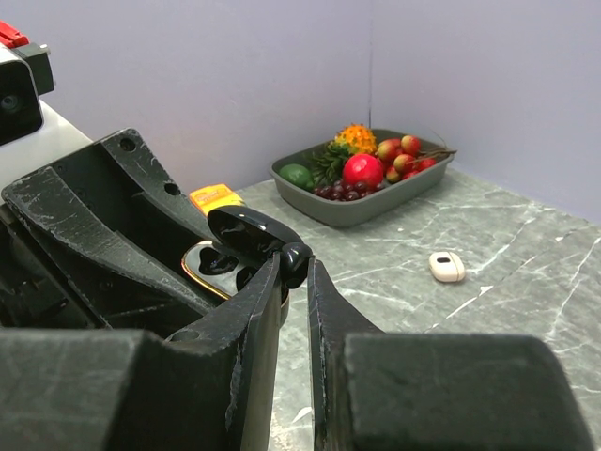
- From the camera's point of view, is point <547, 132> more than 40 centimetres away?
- yes
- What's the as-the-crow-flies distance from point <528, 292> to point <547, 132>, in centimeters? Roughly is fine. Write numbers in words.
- thirty-one centimetres
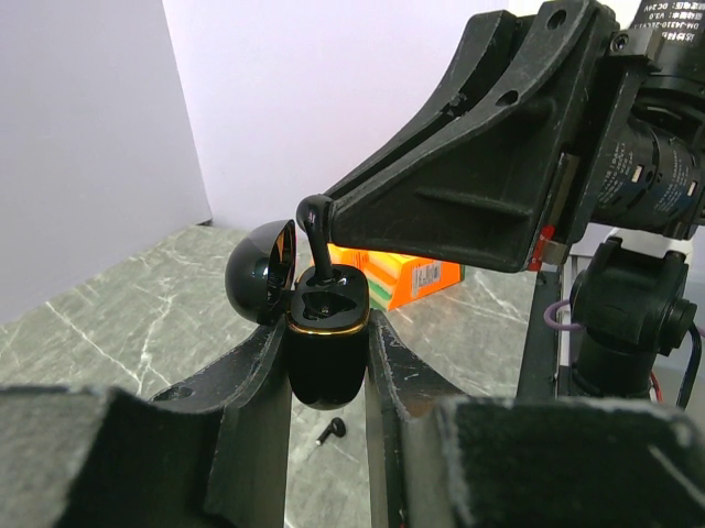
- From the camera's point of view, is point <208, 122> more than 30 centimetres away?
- yes
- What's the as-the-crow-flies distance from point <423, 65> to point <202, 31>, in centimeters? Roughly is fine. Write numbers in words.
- forty-one centimetres
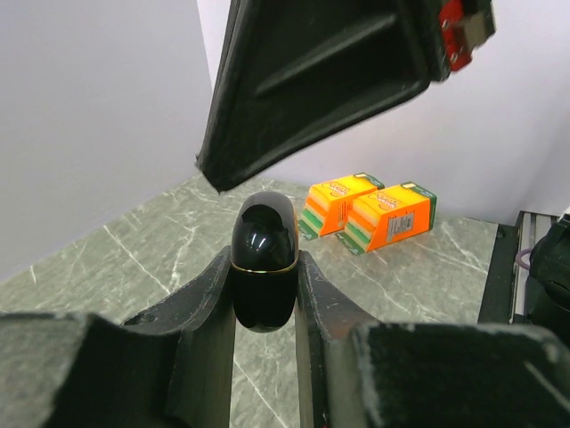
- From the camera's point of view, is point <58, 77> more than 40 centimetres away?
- yes
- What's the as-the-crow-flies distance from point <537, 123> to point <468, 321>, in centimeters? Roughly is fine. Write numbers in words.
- thirty-five centimetres
